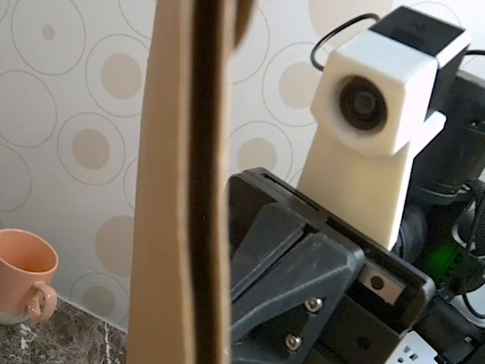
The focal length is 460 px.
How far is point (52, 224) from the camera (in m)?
0.743
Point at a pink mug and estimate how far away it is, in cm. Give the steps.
Position in the image: (22, 276)
Endpoints: (15, 323), (17, 229)
Size in the image = √((17 - 15)² + (323 - 229)²) = 94 px
Physical size ≈ 11.9 cm
Depth = focal length × physical size / size in the image = 460 × 11.9 / 94 = 58.2 cm
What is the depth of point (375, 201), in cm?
19.4
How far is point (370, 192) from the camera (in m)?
0.193
